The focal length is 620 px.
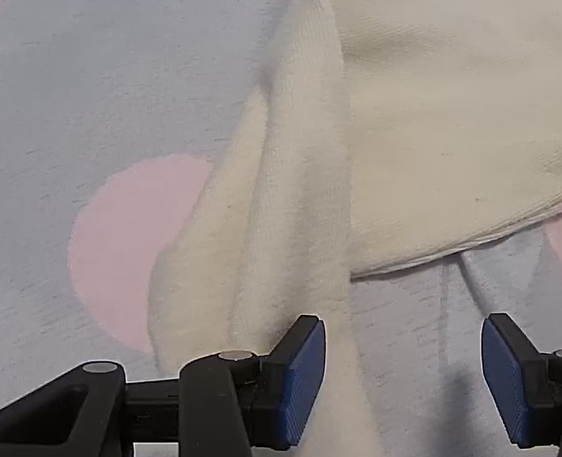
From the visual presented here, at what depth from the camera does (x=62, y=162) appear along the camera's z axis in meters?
0.233

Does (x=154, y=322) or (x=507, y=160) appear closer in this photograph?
(x=154, y=322)

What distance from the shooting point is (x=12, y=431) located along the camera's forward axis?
8.9cm

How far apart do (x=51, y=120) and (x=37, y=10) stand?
0.066 m

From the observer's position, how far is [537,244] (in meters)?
0.215

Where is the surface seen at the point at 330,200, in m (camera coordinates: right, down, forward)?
(0.015, -0.008, 0.183)

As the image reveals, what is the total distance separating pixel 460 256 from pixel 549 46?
109 millimetres

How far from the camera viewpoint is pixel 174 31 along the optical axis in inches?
10.08

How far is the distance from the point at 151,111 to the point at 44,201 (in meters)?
0.055

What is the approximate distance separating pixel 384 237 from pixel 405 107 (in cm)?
5.3

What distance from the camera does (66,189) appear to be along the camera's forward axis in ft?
0.749

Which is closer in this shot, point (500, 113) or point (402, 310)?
point (402, 310)

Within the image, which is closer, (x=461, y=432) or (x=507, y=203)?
(x=461, y=432)

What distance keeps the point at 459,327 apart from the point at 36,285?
0.149 metres

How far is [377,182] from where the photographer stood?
0.732ft

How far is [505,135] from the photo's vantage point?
0.229 meters

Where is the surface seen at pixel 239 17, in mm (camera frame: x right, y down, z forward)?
(-20, -90, 258)

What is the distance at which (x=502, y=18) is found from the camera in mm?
247

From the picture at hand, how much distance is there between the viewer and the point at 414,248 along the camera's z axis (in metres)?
0.211

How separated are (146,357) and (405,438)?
0.290ft

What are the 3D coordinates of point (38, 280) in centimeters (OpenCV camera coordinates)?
(-8.9, 1.9, 21.4)
